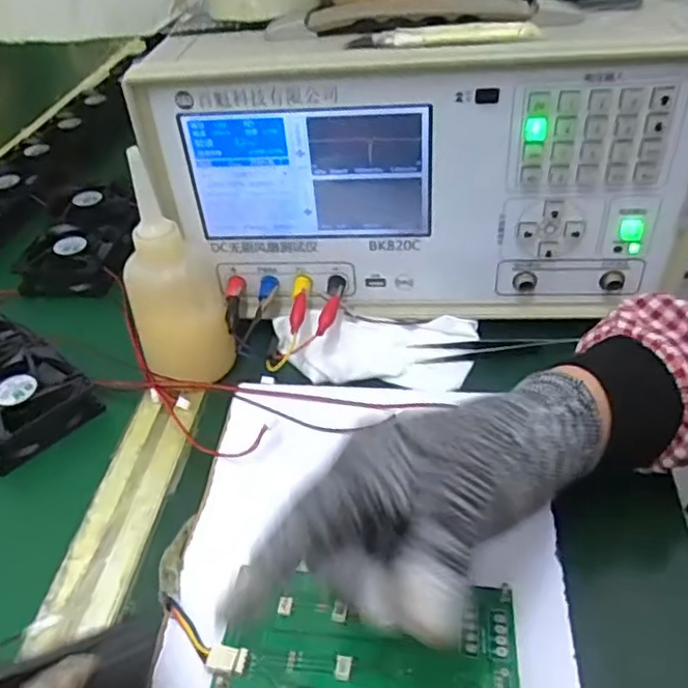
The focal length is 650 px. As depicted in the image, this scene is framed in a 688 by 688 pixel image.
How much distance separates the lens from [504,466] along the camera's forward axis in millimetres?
245

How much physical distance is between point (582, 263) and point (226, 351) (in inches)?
9.91

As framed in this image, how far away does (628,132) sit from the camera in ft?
1.243

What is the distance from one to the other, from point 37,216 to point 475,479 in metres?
0.550

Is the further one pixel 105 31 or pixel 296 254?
pixel 105 31

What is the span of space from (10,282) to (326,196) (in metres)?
0.318

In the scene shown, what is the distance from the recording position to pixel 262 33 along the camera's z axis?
42.7 cm

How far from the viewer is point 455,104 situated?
382mm

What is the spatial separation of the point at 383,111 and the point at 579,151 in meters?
0.120

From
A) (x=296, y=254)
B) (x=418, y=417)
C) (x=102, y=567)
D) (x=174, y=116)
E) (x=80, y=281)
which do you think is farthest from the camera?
(x=80, y=281)

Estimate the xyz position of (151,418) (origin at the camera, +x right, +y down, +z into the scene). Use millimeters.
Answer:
(-131, 50, 440)

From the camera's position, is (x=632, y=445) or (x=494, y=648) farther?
(x=632, y=445)

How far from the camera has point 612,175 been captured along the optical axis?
397mm

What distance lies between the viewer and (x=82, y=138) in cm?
78.6

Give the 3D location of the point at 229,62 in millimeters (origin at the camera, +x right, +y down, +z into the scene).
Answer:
(-69, -170, 390)

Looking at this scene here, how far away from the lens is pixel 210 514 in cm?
35.9

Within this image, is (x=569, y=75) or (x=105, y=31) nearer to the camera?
(x=569, y=75)

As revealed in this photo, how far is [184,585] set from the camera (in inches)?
12.85

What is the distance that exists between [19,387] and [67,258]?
0.162 metres

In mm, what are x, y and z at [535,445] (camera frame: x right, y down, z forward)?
(76, 40, 258)

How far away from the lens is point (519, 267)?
0.449 meters

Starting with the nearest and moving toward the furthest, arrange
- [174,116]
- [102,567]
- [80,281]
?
[102,567]
[174,116]
[80,281]

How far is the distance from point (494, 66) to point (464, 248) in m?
0.170
